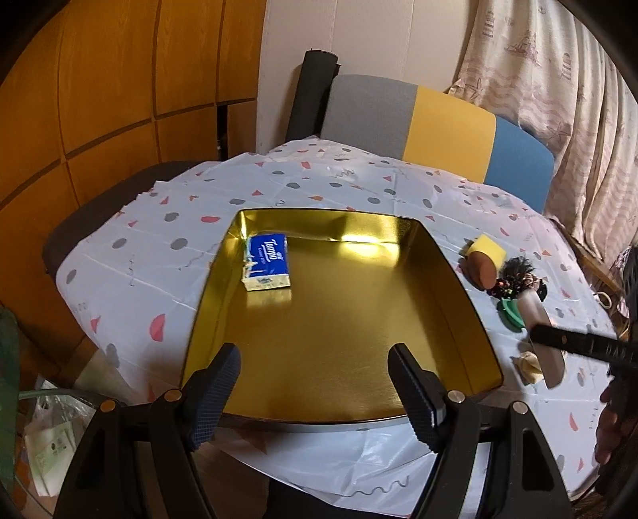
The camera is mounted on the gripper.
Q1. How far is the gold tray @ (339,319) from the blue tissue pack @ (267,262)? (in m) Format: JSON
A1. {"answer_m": 0.105}

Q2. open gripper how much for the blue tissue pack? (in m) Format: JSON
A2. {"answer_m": 0.051}

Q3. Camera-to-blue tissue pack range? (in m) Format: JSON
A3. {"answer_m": 0.281}

